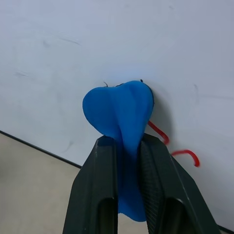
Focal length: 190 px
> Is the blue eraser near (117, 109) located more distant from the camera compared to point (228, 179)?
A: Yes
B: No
B
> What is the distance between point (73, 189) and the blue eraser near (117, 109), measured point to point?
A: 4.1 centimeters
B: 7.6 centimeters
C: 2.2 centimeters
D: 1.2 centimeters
A
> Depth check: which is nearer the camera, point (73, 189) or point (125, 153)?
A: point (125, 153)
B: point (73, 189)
B
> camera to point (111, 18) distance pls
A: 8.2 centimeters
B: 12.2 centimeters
A
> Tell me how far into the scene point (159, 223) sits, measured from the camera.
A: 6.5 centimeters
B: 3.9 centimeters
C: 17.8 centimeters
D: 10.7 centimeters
A
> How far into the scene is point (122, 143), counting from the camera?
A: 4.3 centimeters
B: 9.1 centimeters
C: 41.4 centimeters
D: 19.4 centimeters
B
